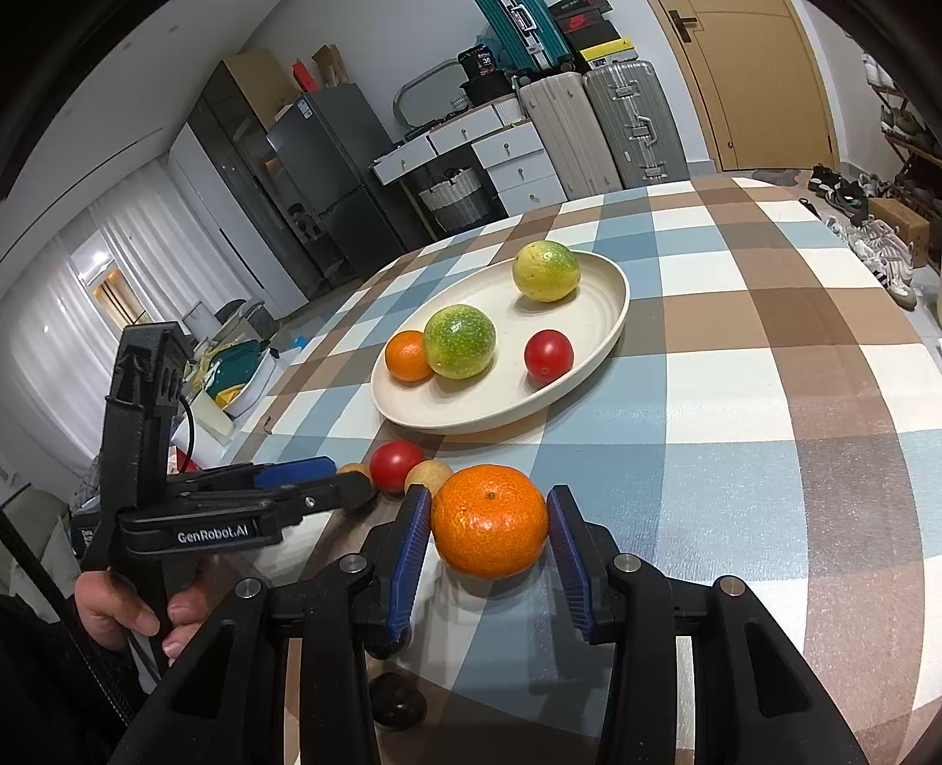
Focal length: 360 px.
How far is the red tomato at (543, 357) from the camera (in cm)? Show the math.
Real size ≈ 2.8 cm
Opposite edges: (526, 366), (570, 344)
Apparent size = √((570 - 526)² + (366 - 344)²) = 49 px
Depth = focal length · real size / apparent size = 360 · 2.8 / 49 = 20.6 cm
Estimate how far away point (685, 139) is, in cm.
143.0
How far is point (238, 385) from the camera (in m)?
0.750
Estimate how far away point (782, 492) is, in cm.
11.0
